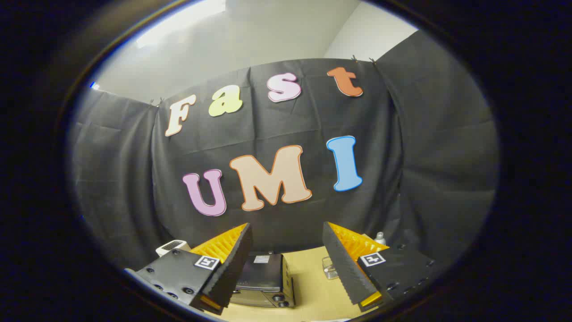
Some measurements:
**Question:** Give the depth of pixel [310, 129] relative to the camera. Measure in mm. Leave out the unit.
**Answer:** 710

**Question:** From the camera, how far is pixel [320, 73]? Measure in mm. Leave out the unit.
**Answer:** 727

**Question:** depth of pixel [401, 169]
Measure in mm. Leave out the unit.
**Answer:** 738

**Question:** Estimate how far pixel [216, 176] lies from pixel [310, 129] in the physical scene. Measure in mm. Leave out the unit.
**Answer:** 561

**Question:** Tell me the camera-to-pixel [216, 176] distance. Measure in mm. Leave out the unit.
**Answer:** 709

